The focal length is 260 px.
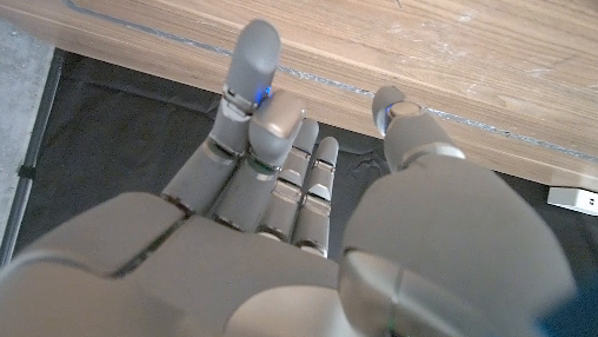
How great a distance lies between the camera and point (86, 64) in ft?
1.945

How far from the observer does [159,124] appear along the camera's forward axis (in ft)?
1.982

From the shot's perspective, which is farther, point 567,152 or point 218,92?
point 218,92

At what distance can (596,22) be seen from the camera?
0.186 m

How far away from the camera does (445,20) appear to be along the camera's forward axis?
0.711ft

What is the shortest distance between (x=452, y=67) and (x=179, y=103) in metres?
0.549

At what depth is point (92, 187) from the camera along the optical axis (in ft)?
1.943

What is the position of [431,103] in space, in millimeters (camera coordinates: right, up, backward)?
(188, 86, -381)

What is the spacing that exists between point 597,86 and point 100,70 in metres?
0.822

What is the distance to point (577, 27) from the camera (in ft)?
0.636

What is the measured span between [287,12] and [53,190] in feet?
2.205

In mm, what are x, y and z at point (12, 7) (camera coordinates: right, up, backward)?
(-449, 232, -403)

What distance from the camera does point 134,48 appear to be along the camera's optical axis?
45.5cm

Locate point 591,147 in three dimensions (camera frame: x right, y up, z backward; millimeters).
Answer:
(435, 28, -403)

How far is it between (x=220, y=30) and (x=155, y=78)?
1.217 ft

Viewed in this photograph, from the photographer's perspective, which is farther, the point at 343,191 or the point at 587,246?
the point at 587,246

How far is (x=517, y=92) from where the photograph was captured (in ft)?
0.986

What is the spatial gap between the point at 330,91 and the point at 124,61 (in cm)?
43.9

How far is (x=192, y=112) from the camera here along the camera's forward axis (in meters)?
0.610

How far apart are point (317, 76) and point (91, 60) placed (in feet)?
1.813

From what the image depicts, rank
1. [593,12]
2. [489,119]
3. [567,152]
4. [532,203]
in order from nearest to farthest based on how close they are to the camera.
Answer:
[593,12], [489,119], [567,152], [532,203]

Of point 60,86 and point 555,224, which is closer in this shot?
point 60,86

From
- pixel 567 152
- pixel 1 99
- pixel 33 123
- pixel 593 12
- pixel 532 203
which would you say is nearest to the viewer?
pixel 593 12
